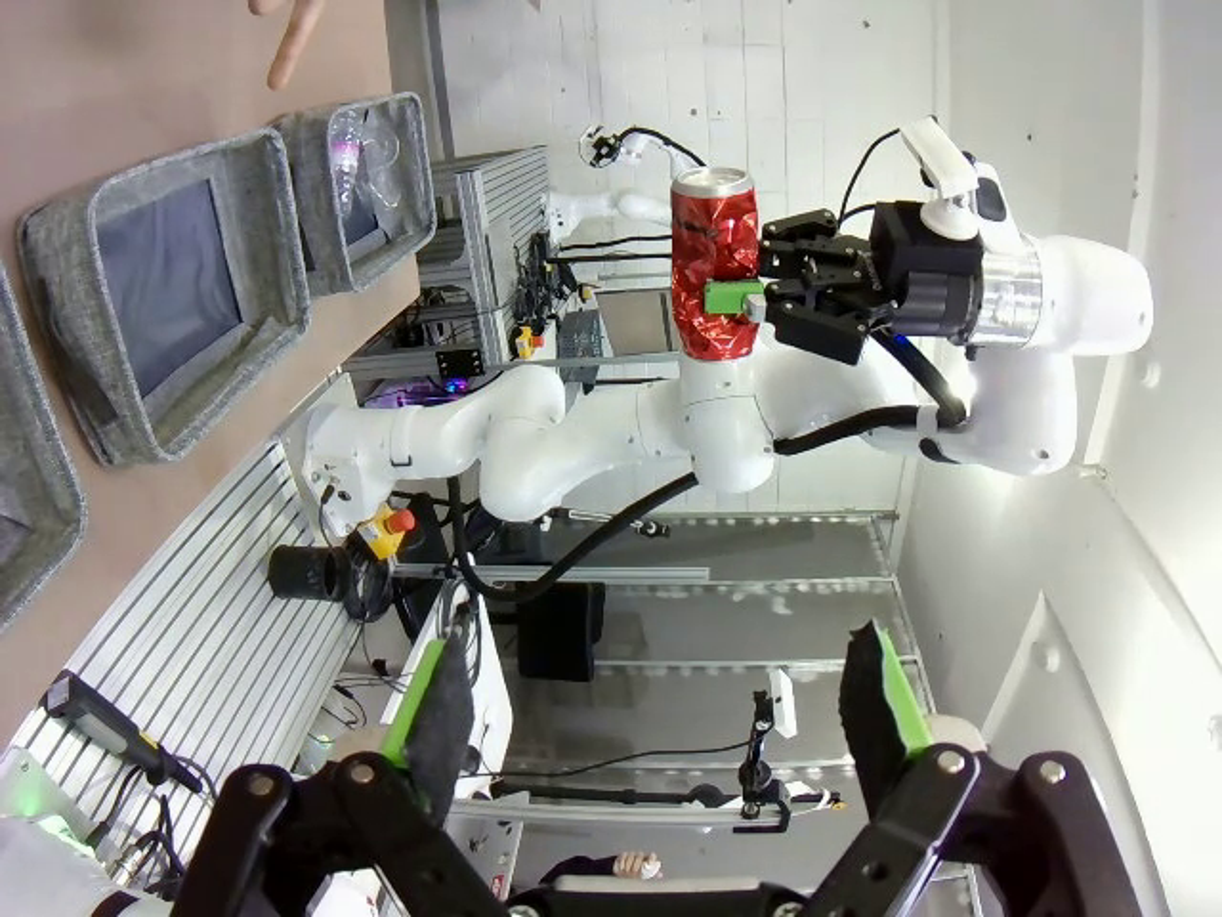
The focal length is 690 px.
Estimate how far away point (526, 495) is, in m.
0.93
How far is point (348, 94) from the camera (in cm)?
81.4
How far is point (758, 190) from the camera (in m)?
3.20
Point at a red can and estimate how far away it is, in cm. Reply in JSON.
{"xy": [715, 218], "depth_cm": 40.4}
